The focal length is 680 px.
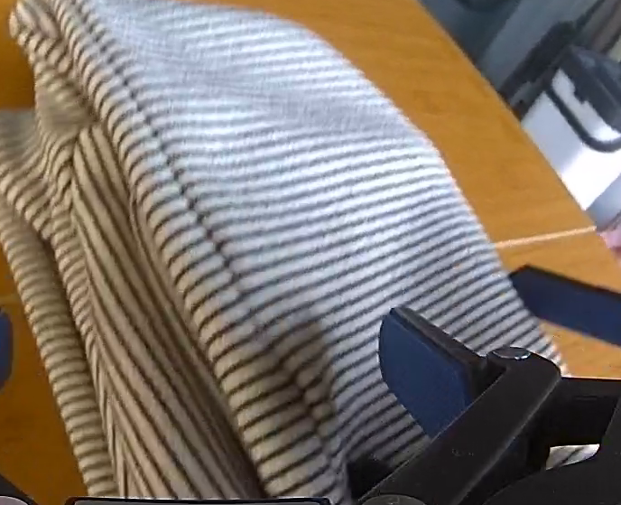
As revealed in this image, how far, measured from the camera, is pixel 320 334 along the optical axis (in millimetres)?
154

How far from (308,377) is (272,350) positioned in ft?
0.033

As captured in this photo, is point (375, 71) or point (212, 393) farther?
point (375, 71)

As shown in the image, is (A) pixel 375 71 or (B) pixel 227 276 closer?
(B) pixel 227 276

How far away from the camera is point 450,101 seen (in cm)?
43.3

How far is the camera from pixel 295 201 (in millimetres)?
167

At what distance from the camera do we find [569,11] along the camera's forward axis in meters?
1.421

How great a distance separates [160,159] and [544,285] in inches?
5.36

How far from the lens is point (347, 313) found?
0.161 metres

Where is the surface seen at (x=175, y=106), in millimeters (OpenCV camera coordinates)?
(-32, -34, 155)

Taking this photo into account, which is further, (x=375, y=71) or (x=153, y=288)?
(x=375, y=71)

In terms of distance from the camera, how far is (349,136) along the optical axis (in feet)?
0.636

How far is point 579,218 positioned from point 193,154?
13.16 inches

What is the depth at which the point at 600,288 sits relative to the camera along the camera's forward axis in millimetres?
213

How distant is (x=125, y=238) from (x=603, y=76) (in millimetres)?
1178

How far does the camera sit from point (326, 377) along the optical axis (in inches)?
5.89

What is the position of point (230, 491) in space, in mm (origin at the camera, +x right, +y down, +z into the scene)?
(-15, 50, 135)

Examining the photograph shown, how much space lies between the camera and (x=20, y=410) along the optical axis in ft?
0.597

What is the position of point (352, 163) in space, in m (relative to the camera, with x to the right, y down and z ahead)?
(0.012, -0.024, 0.187)

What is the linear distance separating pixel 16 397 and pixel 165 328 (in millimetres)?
71
